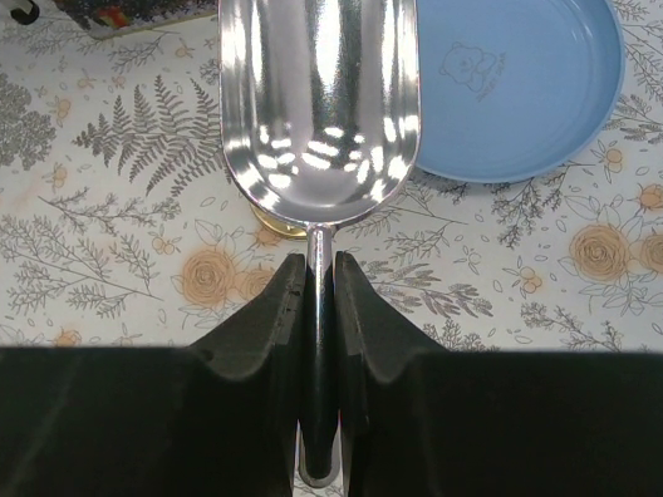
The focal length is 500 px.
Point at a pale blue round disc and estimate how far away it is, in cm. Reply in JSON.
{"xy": [521, 42], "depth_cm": 37.2}
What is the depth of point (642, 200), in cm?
34.3
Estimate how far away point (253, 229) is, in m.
0.370
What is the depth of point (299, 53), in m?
0.137
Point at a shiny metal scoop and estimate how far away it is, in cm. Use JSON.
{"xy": [320, 89], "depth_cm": 13.7}
